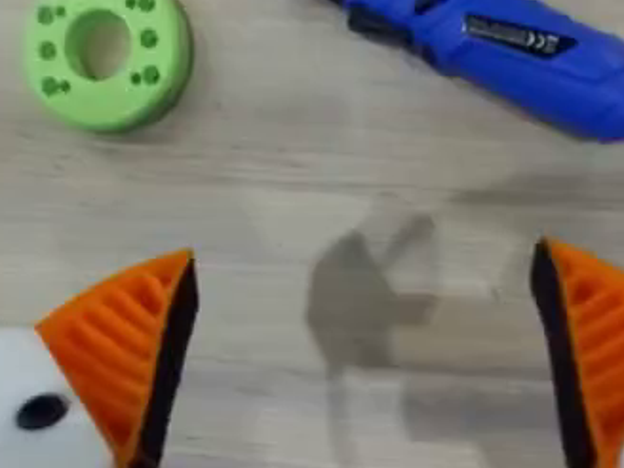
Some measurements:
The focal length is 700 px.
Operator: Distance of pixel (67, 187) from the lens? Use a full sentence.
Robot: Pixel (67, 187) appears at a camera distance of 39.9cm.
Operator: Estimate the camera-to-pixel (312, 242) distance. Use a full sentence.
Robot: The distance from the camera to pixel (312, 242) is 37.2cm.
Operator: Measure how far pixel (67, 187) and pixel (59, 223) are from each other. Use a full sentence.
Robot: The distance of pixel (67, 187) from pixel (59, 223) is about 2.1cm.
